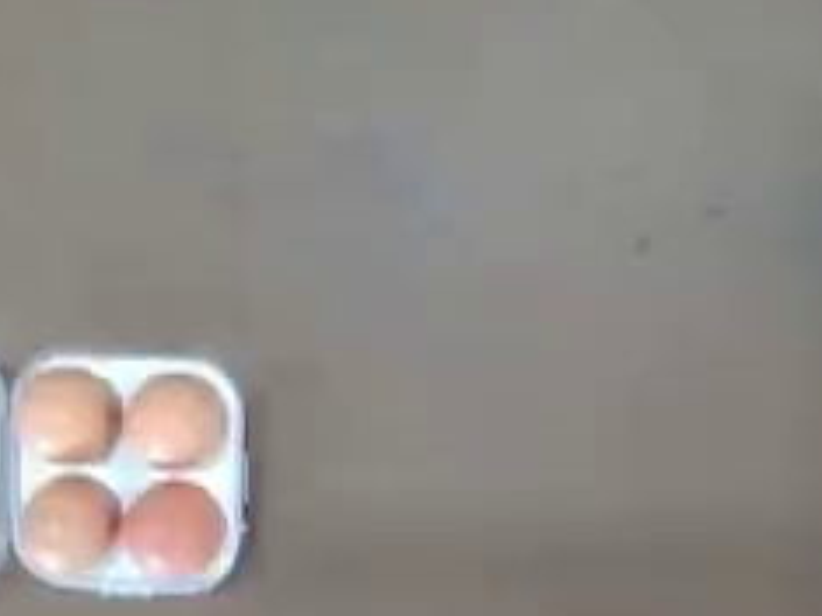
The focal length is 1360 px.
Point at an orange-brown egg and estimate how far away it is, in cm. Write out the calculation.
Location: (71, 516)
Endpoints: (32, 564), (106, 490)
Apparent size = sqrt((106 - 32)^2 + (564 - 490)^2) = 105 px
Physical size ≈ 4.5 cm
Distance = focal length * physical size / apparent size = 1360 * 4.5 / 105 = 58.3 cm
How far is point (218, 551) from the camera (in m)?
0.583
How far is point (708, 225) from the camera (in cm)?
58.7
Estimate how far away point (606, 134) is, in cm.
58.4
